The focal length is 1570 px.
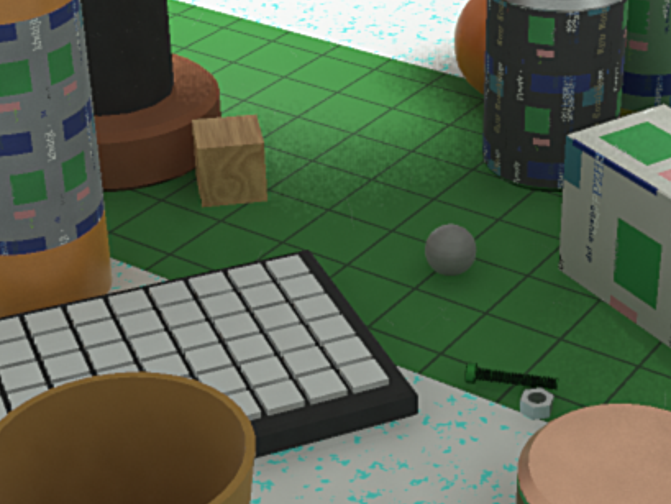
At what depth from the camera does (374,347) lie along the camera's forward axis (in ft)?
2.26

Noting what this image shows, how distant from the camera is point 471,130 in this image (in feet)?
2.96

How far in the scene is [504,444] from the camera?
65.1 centimetres

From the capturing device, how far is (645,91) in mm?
877

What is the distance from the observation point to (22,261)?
71.8 cm

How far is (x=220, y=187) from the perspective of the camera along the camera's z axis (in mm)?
826

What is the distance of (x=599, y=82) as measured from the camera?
80.4 centimetres

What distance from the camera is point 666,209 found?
0.68 meters

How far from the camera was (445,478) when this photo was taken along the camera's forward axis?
63.3 centimetres
